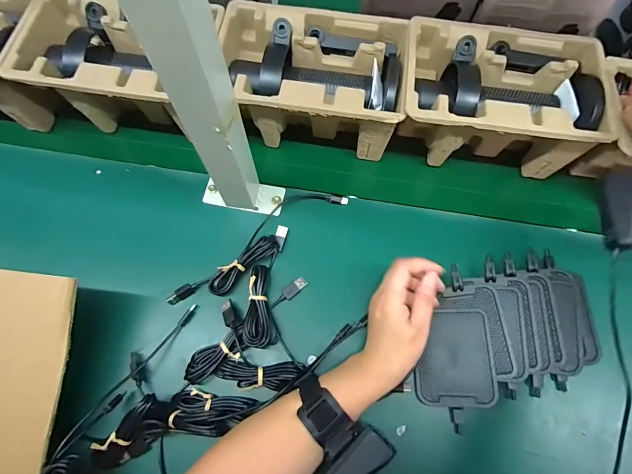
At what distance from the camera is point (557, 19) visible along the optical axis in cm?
45.2

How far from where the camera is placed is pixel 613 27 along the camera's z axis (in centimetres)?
51.3

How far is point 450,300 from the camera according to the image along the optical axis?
0.412 meters

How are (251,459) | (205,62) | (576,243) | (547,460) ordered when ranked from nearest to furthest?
(205,62)
(251,459)
(547,460)
(576,243)

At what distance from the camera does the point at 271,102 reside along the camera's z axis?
39.1cm

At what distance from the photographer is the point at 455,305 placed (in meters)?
0.408

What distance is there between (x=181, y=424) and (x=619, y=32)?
28.80 inches

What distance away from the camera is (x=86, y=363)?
39.2cm

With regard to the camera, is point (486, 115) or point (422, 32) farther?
point (422, 32)

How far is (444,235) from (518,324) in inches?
5.16

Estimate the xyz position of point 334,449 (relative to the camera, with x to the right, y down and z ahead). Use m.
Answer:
(0.016, 0.192, 0.328)

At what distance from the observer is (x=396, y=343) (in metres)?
0.328

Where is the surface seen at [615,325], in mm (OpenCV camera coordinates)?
(329, 97, 399)

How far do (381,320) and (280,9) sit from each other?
1.241ft

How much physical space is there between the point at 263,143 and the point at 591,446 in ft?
1.666

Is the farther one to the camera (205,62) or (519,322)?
(519,322)

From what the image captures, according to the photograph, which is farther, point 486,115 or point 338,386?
point 486,115

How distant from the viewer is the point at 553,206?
1.613 feet

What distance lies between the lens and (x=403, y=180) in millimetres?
531

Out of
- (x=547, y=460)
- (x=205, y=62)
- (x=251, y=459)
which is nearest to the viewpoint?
(x=205, y=62)

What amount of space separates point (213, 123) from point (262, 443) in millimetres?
282

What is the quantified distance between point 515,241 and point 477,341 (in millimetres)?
143

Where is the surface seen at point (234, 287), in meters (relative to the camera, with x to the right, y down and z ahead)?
(-0.094, 0.058, 0.419)
